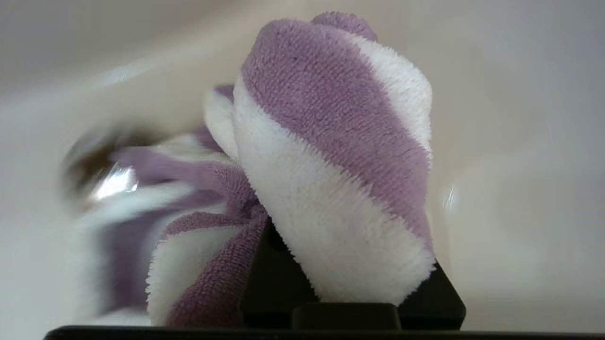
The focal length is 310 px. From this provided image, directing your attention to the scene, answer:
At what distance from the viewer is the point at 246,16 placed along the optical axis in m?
0.216

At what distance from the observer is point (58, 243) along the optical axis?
21.8 centimetres

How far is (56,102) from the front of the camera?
21.4 cm

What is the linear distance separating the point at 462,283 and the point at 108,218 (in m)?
0.253

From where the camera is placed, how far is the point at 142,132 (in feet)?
0.731

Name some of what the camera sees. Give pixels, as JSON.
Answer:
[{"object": "bunched purple-and-white striped towel", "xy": [331, 156]}]

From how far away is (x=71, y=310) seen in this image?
0.218m

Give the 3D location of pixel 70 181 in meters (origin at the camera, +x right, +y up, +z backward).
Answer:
(-0.168, -0.005, -0.219)

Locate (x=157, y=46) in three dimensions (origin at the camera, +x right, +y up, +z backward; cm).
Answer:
(-10.3, 9.0, -21.5)

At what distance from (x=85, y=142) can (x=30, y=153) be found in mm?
38

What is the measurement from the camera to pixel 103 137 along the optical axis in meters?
0.219

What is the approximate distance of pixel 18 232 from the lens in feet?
0.706

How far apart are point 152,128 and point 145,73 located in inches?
1.54

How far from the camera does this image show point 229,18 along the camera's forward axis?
0.708 ft

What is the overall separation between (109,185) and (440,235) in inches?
9.53
